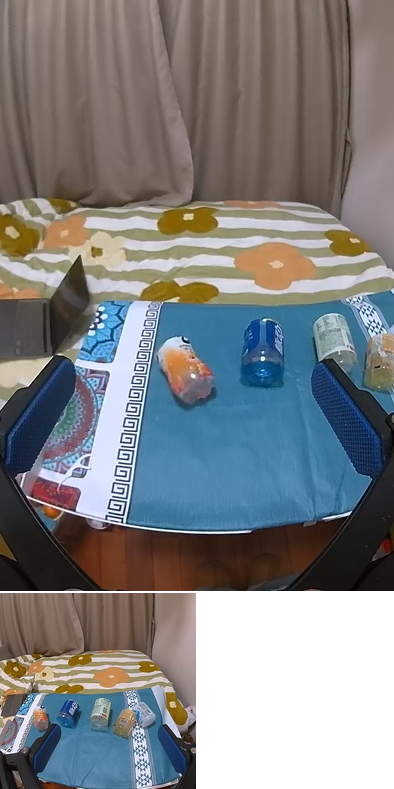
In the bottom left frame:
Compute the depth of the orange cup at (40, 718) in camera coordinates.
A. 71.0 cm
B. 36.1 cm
B.
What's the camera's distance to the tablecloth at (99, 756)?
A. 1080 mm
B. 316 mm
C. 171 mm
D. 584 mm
B.
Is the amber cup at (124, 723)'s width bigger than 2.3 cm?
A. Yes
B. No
A.
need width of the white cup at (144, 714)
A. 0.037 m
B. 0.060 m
B.
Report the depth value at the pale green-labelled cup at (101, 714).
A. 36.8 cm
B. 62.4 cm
A.
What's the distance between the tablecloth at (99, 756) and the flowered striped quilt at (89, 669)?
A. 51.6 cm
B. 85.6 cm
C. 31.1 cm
B.
